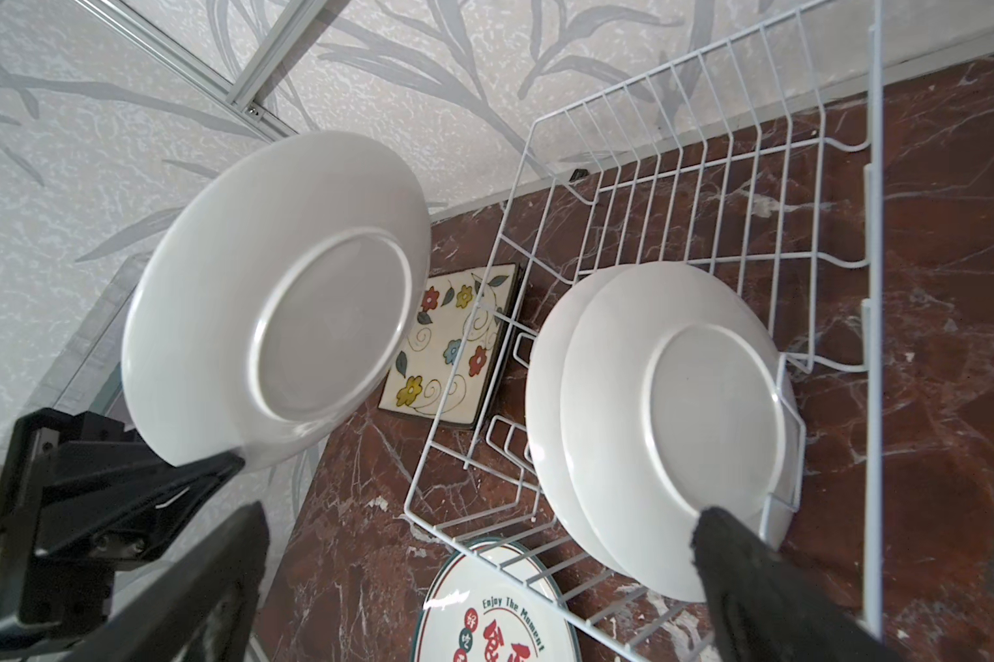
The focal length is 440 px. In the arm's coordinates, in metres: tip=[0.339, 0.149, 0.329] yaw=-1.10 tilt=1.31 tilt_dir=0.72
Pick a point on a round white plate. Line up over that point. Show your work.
Round white plate: pixel (483, 619)
Going straight down, the gripper lands at: (828, 636)
Offset right in the image: about -0.278 m
Offset up in the image: about 0.029 m
Image right, in the arm's axes = (cos(yaw), sin(yaw)) = (cos(-1.10), sin(-1.10)) = (0.454, -0.891)
Image up, in the arm's axes = (-sin(yaw), cos(yaw)) = (0.891, 0.454)
Move = offset right * image right + offset up * image up = -0.278 * (0.454, -0.891) + 0.029 * (0.891, 0.454) = (-0.100, 0.261) m
New position = tip + move = (0.339, 0.149) + (-0.100, 0.261) = (0.239, 0.410) m
Distance to move = sqrt((-0.100)^2 + 0.261^2) = 0.280 m
Lined up before moving (within 0.02 m)? 0.280 >= 0.02, so no
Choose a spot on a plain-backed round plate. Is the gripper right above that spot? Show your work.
Plain-backed round plate: pixel (279, 288)
Going straight down, the gripper lands at: (828, 636)
Offset right in the image: about -0.102 m
Offset up in the image: about 0.109 m
Image right, in the arm's axes = (cos(yaw), sin(yaw)) = (cos(-1.10), sin(-1.10)) = (0.454, -0.891)
Image up, in the arm's axes = (-sin(yaw), cos(yaw)) = (0.891, 0.454)
Move = offset right * image right + offset up * image up = -0.102 * (0.454, -0.891) + 0.109 * (0.891, 0.454) = (0.051, 0.140) m
New position = tip + move = (0.339, 0.149) + (0.051, 0.140) = (0.390, 0.289) m
Distance to move = sqrt(0.051^2 + 0.140^2) = 0.149 m
Lined up (within 0.02 m)? 0.149 >= 0.02, so no
